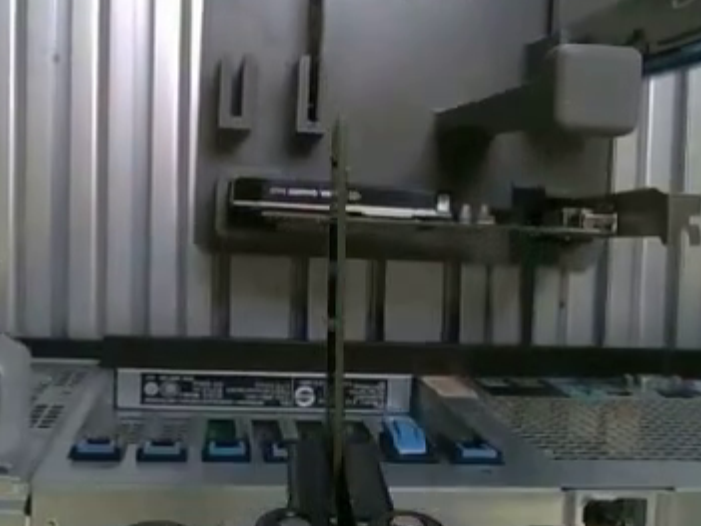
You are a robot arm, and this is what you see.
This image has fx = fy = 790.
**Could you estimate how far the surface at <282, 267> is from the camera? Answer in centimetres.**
39.4 centimetres

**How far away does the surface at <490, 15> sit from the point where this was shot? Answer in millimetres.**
397 millimetres

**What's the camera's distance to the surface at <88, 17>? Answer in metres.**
0.368 metres

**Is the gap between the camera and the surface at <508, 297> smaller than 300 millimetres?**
No

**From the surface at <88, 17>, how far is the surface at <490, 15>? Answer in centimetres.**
19.8 centimetres

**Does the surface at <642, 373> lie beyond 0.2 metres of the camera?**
Yes

